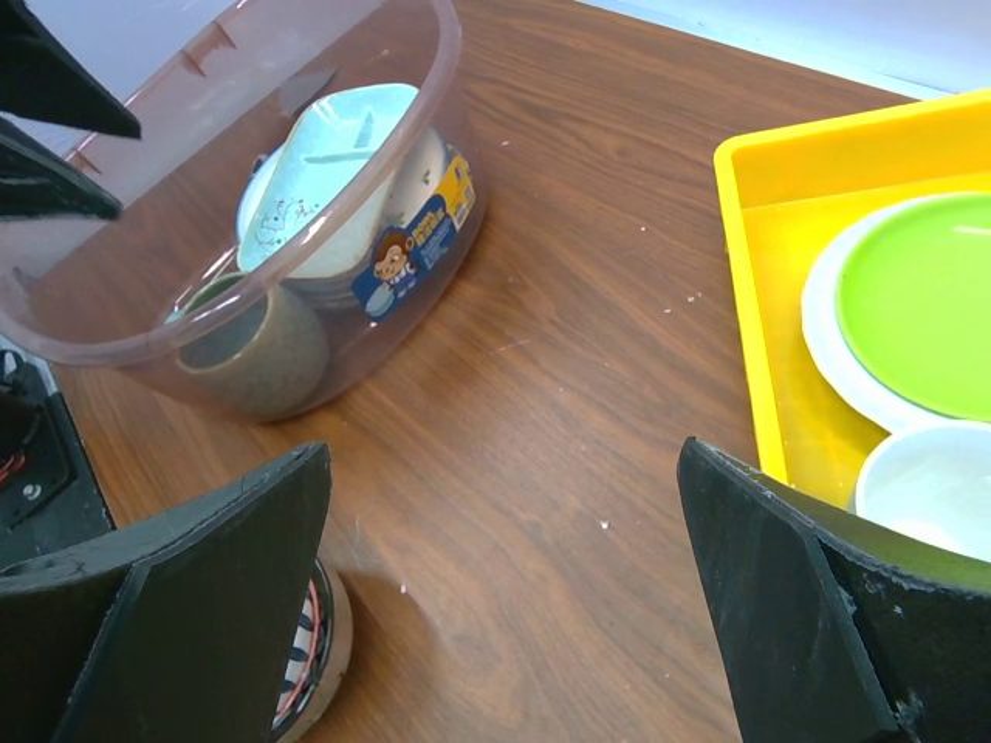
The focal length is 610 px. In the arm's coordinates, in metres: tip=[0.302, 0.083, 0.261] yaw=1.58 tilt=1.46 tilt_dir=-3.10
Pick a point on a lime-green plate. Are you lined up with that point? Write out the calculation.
Lime-green plate: pixel (914, 287)
Spot straight below the gripper: (634, 636)
Error right in the image ≈ 0.193 m
Error up in the image ≈ 0.176 m
Image right, in the arm's axes = (cos(yaw), sin(yaw)) = (cos(1.58), sin(1.58)) = (-0.009, 1.000)
Image up, in the arm's axes = (-sin(yaw), cos(yaw)) = (-1.000, -0.009)
Move = error right × image right + error up × image up = 0.193 × (-0.009, 1.000) + 0.176 × (-1.000, -0.009) = (-0.178, 0.191) m
New position = tip + move = (0.302, 0.083) + (-0.178, 0.191) = (0.124, 0.274) m
Length of the move = √((-0.178)² + 0.191²) = 0.261 m
Lined up (within 0.02 m)? 0.261 ≥ 0.02, so no
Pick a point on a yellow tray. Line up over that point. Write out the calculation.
Yellow tray: pixel (802, 181)
Spot straight below the gripper: (634, 636)
Error right in the image ≈ 0.161 m
Error up in the image ≈ 0.295 m
Image right, in the arm's axes = (cos(yaw), sin(yaw)) = (cos(1.58), sin(1.58)) = (-0.009, 1.000)
Image up, in the arm's axes = (-sin(yaw), cos(yaw)) = (-1.000, -0.009)
Move = error right × image right + error up × image up = 0.161 × (-0.009, 1.000) + 0.295 × (-1.000, -0.009) = (-0.296, 0.158) m
New position = tip + move = (0.302, 0.083) + (-0.296, 0.158) = (0.006, 0.241) m
Length of the move = √((-0.296)² + 0.158²) = 0.336 m
Lined up before moving (within 0.02 m)? 0.336 ≥ 0.02, so no
